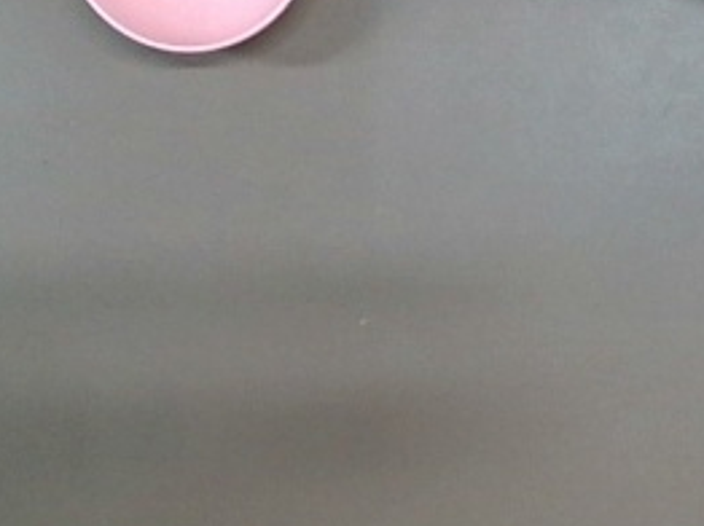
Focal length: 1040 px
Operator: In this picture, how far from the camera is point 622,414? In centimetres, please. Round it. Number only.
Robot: 59
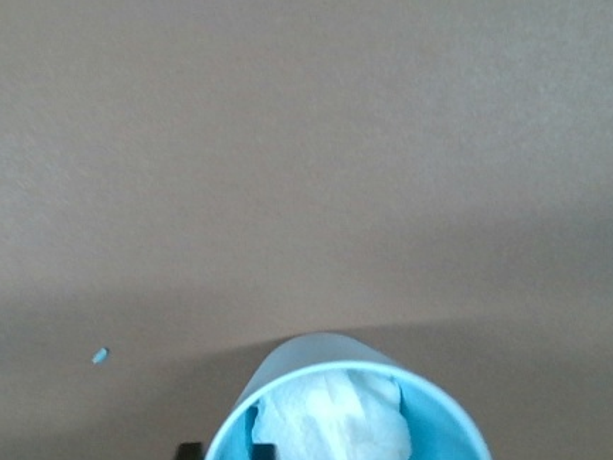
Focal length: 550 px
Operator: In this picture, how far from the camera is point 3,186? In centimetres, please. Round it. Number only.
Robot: 21
